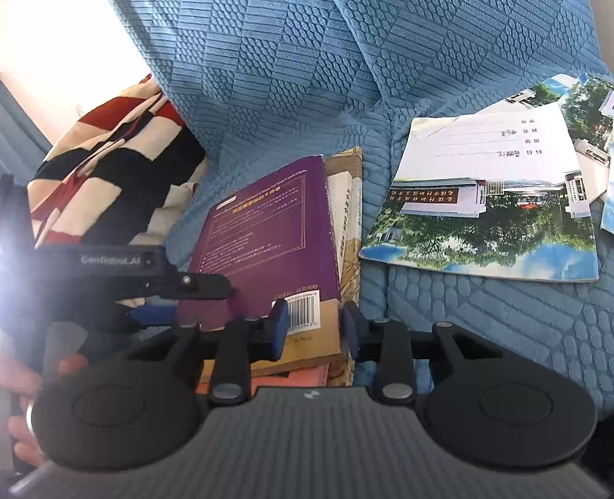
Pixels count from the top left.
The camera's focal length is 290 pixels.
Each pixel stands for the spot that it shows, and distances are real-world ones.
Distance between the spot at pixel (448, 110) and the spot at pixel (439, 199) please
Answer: The distance is about 13.8 cm.
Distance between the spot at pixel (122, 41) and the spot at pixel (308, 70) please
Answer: The distance is about 163.1 cm.
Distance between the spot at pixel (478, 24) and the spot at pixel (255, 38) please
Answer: The distance is about 29.6 cm.
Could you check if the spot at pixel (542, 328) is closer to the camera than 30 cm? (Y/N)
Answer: Y
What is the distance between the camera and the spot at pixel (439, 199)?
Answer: 21.1 cm from the camera.
